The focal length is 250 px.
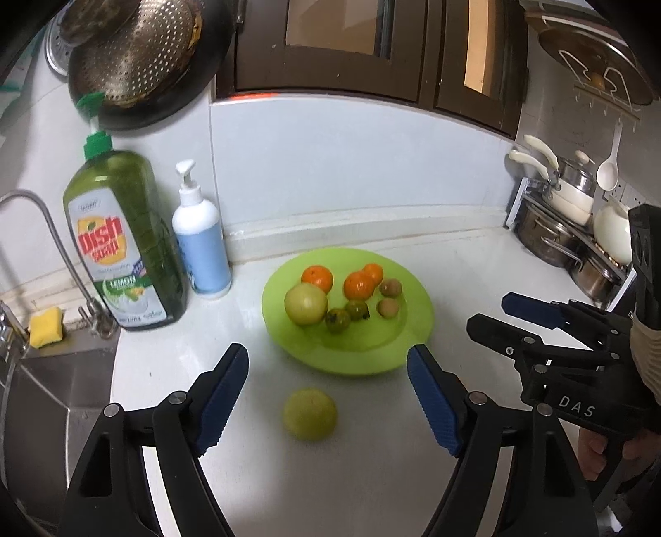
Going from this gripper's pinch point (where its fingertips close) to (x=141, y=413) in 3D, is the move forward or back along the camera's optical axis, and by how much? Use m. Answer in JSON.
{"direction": "back", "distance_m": 0.069}

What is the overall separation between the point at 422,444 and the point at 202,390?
0.222 meters

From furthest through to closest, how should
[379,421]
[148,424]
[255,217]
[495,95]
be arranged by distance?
[495,95] > [255,217] > [379,421] > [148,424]

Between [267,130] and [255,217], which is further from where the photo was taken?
[255,217]

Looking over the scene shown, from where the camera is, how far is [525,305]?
0.155 metres

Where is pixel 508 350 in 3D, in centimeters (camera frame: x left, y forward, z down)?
(-10.4, 11.5, 4.0)

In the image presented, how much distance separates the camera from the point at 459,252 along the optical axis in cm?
46.7

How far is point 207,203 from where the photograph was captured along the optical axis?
26.6 centimetres

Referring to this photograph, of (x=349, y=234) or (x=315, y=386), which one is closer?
(x=315, y=386)

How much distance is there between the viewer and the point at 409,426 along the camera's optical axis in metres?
0.215

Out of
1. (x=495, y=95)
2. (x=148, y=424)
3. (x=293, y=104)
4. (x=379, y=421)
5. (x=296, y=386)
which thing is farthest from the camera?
(x=495, y=95)

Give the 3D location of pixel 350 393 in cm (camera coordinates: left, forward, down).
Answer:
(-2.4, 24.3, 11.6)

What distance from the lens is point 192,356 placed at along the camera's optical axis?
259 millimetres

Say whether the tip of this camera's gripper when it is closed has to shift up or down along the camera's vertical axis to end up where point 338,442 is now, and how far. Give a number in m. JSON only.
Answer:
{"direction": "down", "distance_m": 0.116}

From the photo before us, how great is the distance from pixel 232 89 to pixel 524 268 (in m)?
0.669

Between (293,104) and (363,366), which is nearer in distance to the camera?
(363,366)

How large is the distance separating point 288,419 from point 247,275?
239mm

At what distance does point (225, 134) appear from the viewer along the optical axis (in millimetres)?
275

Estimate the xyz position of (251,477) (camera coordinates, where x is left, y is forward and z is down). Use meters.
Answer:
(0.067, 0.167, 0.174)

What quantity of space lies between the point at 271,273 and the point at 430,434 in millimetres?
306

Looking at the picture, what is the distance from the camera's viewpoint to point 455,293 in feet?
1.217

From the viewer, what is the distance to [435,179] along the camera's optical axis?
440 mm

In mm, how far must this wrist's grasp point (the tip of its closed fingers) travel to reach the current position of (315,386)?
140

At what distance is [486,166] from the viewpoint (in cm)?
45.9

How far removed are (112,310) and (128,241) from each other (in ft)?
0.352

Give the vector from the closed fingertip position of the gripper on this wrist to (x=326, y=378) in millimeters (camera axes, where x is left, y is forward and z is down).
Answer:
(0, 125, 69)

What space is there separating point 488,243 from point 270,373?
55.0 centimetres
